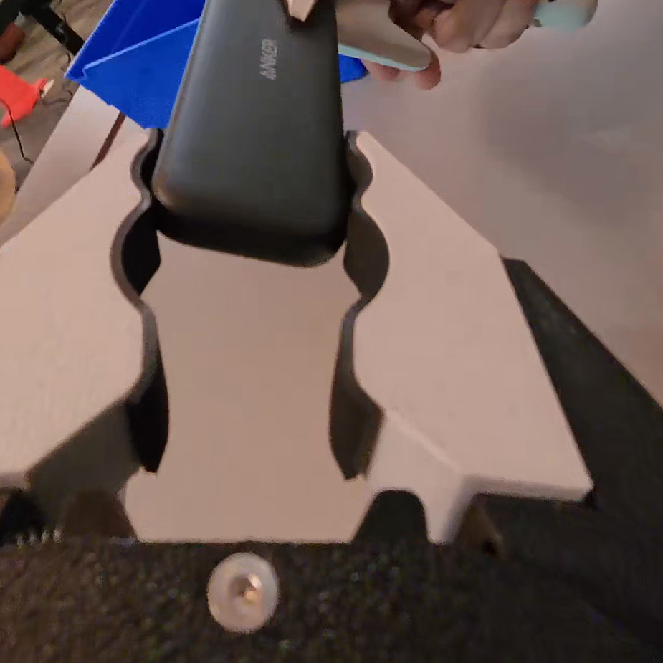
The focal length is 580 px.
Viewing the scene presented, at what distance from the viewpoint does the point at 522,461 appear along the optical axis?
7.4 cm

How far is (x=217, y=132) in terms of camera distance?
4.47 inches

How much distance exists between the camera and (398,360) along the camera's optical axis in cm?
8.1

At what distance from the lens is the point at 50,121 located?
2.811 m

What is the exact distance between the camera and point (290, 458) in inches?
12.27

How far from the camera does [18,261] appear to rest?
86 mm

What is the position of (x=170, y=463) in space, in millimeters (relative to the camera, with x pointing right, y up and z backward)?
(-96, -70, -350)

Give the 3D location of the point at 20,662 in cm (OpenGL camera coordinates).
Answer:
(-2.5, -2.5, -5.0)

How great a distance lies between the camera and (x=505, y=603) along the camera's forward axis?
0.059 metres

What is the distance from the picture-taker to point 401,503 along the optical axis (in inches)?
2.67

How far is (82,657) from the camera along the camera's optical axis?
0.051 metres

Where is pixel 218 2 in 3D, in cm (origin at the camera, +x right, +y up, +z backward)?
(-3.2, 9.3, -14.3)
